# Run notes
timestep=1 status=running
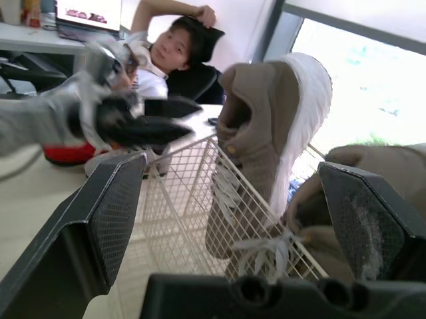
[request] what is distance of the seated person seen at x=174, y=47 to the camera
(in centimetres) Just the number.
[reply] 95.2
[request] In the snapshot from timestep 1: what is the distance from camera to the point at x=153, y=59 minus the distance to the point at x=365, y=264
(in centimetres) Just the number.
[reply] 91.1
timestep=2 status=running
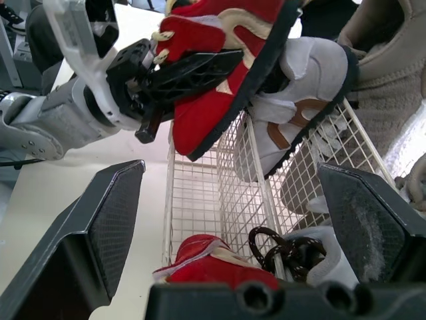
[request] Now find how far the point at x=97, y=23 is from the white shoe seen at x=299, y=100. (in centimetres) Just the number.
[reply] 15.9
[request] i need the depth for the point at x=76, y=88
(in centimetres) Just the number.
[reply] 22.1
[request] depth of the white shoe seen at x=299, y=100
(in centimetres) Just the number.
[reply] 21.0
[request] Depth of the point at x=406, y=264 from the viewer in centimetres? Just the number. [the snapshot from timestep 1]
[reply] 6.0
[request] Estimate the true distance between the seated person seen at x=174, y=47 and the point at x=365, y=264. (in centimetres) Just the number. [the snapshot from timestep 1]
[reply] 100.7
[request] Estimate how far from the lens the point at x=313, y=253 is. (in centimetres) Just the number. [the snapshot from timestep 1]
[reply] 18.7
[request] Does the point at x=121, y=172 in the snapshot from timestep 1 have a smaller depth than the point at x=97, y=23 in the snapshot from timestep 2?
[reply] yes
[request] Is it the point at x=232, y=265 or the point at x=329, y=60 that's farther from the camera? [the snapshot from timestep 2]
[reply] point at x=329, y=60
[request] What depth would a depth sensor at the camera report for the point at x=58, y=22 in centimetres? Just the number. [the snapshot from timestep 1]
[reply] 107.9
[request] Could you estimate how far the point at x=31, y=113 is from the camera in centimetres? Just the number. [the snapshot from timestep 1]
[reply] 29.7
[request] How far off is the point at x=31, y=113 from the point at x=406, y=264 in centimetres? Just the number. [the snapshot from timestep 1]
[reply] 35.9
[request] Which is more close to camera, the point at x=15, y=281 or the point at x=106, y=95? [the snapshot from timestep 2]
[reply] point at x=15, y=281
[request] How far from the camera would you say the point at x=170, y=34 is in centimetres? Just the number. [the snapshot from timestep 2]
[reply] 17.6
